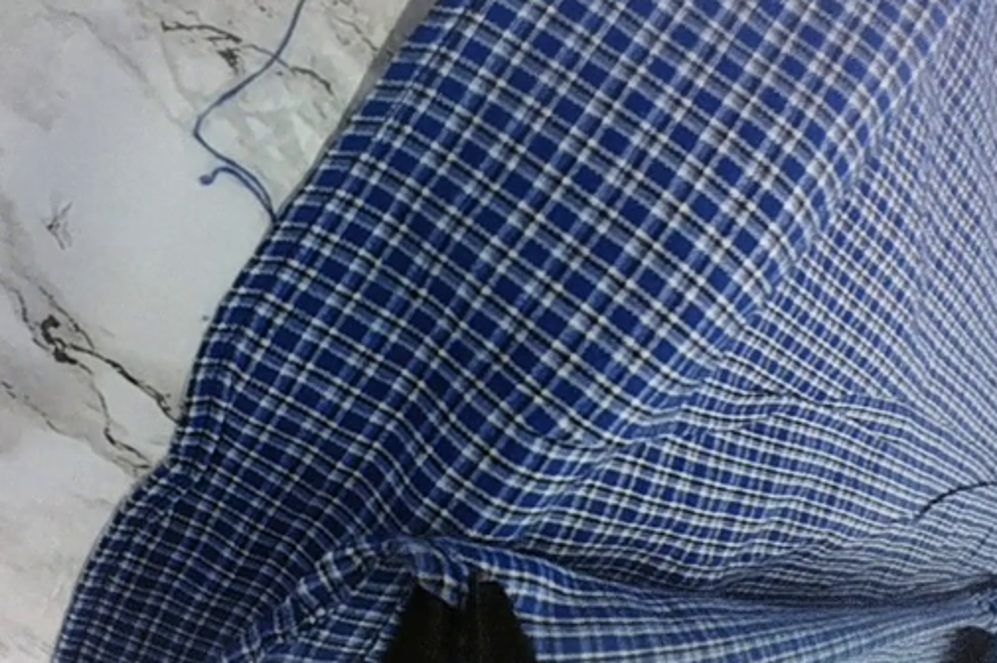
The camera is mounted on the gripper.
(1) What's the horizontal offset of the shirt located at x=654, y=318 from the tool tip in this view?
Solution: 3.0 cm to the right
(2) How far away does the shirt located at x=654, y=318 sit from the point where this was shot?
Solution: 10.0 cm
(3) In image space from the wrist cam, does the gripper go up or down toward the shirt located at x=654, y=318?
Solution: up
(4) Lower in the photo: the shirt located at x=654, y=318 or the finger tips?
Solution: the finger tips
